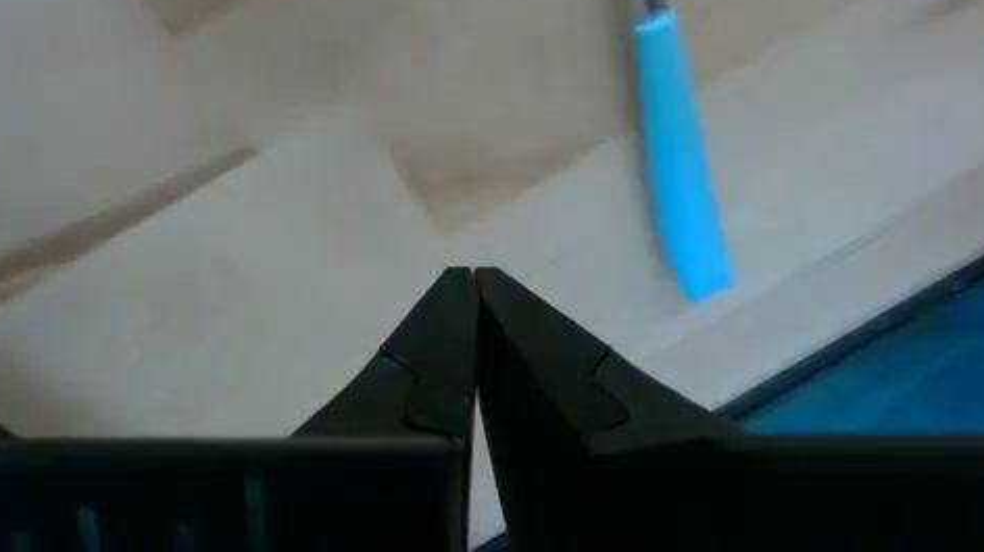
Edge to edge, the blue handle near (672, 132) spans 1.4 centimetres.
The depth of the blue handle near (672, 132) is 16.2 centimetres.
